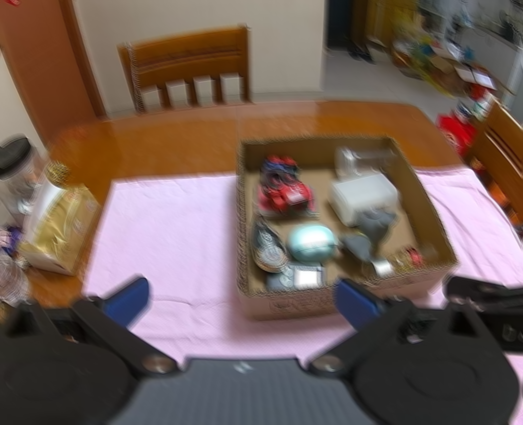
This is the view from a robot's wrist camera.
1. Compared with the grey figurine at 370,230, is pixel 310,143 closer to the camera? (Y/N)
N
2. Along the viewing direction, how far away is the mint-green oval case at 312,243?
33.7 cm
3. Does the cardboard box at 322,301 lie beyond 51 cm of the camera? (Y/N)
N
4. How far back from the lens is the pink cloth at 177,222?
40.6 cm
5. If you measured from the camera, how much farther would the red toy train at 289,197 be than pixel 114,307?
26.8 cm
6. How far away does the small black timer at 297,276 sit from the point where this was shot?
32.8 cm
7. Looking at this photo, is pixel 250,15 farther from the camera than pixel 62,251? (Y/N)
Y
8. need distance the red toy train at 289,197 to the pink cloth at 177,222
16.9 cm
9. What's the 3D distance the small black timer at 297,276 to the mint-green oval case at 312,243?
4.3 cm
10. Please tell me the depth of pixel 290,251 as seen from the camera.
34.4 cm
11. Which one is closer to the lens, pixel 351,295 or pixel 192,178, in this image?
pixel 351,295
